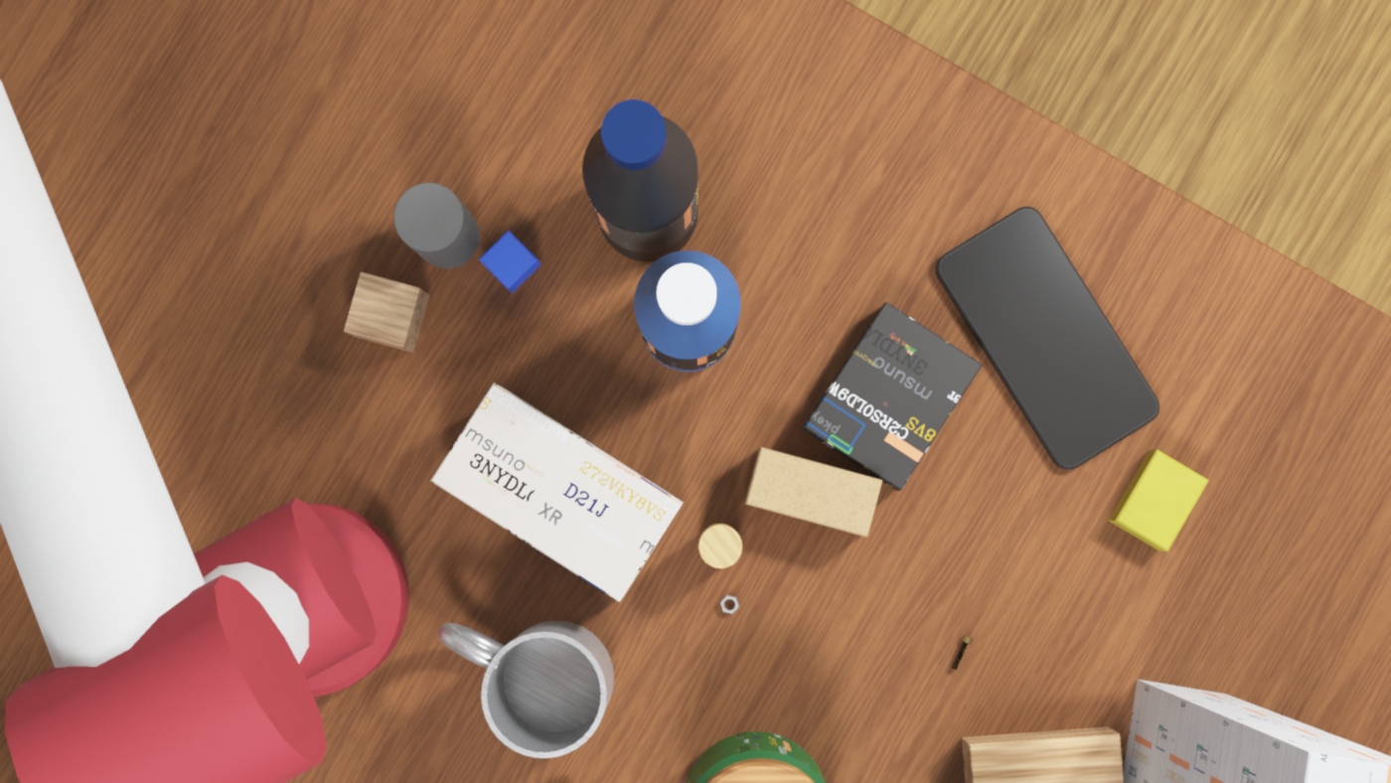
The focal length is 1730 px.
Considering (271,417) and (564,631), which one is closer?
(564,631)

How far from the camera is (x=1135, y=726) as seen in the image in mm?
1006

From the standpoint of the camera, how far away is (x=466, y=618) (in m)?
1.022

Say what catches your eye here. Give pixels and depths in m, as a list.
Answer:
- phone (1047, 338): 1.023 m
- box (556, 492): 0.950 m

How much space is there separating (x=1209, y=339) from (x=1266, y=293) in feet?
0.143

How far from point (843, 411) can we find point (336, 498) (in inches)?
11.93

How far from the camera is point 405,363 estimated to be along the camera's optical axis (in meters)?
1.031

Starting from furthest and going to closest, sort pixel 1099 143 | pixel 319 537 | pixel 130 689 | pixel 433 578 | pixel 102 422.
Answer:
pixel 1099 143, pixel 433 578, pixel 319 537, pixel 102 422, pixel 130 689

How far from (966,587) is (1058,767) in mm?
115

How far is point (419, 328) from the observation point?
1030mm

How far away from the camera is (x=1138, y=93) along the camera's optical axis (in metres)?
1.880

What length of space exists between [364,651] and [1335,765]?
0.525 meters

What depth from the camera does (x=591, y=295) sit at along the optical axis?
1.033 metres

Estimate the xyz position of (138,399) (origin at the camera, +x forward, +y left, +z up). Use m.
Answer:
(1.030, 0.331, -0.005)

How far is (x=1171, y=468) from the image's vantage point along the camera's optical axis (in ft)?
3.300

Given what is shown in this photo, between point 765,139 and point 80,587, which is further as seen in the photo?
point 765,139

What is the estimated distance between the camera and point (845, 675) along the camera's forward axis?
3.345ft

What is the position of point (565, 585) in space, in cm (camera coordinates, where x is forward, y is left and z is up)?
(102.3, 7.6, -11.5)
